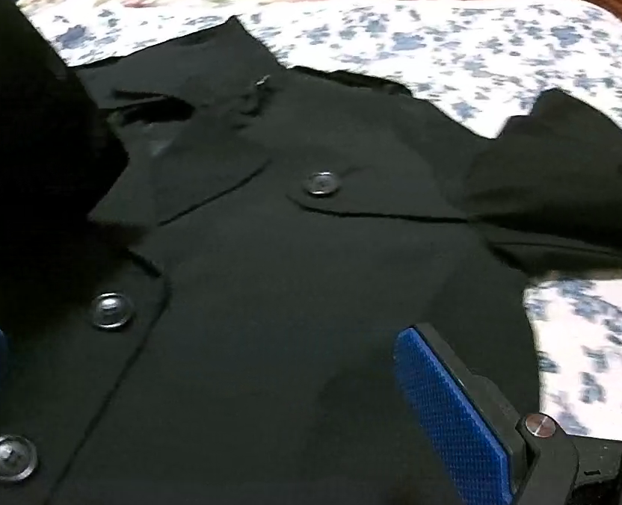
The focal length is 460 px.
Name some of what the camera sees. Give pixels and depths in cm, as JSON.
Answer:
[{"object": "black coat", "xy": [279, 284], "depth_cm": 23.1}]

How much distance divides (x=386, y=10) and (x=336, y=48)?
0.488ft

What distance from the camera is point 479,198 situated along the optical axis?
282 millimetres

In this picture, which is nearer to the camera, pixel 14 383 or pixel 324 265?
pixel 14 383

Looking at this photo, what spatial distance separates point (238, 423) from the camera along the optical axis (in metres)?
0.175

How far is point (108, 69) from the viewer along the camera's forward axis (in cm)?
40.1

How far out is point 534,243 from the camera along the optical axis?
0.849ft

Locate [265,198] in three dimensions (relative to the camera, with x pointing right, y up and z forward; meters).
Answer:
(-0.027, 0.032, 0.281)

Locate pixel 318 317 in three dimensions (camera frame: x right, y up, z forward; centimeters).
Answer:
(0.4, -3.0, 21.7)

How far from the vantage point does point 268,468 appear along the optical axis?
6.42 inches

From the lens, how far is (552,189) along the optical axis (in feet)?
0.887

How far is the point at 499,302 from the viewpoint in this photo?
0.232 meters

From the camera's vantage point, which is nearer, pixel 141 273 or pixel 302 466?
pixel 302 466

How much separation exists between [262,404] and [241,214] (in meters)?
0.122

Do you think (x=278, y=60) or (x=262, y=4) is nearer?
(x=278, y=60)

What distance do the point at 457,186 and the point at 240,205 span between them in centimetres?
13.7

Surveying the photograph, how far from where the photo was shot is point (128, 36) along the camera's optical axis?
53.4cm

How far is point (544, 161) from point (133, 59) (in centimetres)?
37.6
